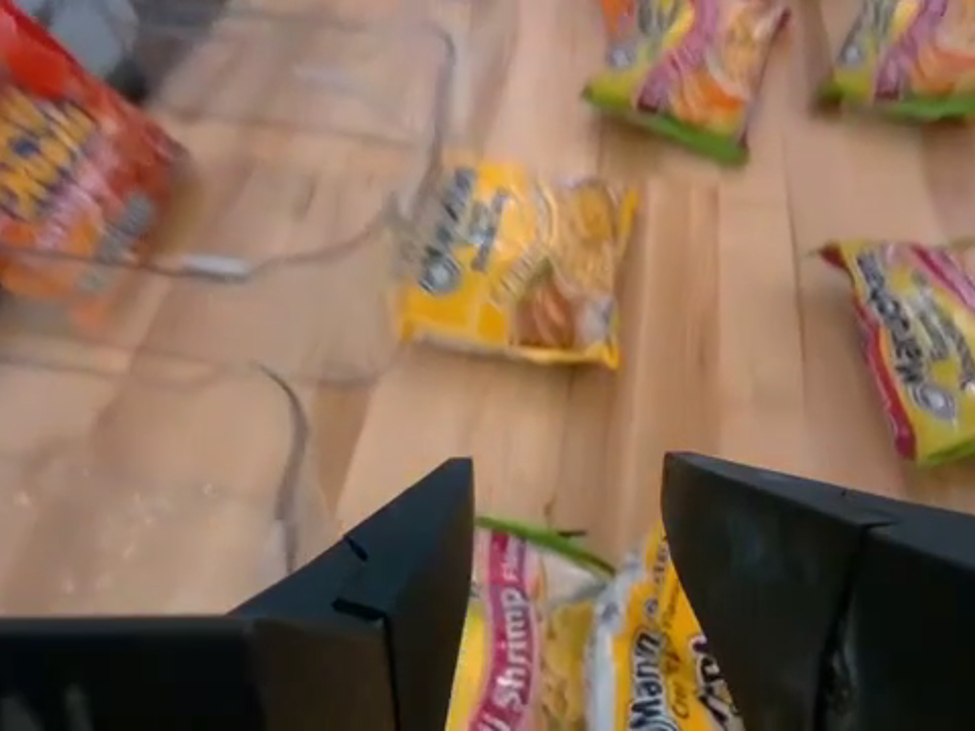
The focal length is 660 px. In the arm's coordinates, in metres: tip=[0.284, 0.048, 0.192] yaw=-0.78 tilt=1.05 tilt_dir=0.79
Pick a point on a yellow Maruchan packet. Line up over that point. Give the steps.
Yellow Maruchan packet: at (510, 293)
Going straight down, the gripper lands at: (536, 714)
Offset right in the picture ~ -0.007 m
Offset up in the picture ~ 0.185 m
Picture right, in the arm's axes = (cos(yaw), sin(yaw)) = (cos(-0.78), sin(-0.78)) = (0.711, -0.703)
Picture up, in the arm's axes = (-sin(yaw), cos(yaw)) = (0.703, 0.711)
Move = offset right * picture right + offset up * picture up = -0.007 * (0.711, -0.703) + 0.185 * (0.703, 0.711) = (0.125, 0.136) m
Goal = tip + move = (0.284, 0.048) + (0.125, 0.136) = (0.409, 0.184) m
Distance to move = sqrt(0.125**2 + 0.136**2) = 0.185 m
Already lined up (within 0.02 m)? 0.185 >= 0.02, so no
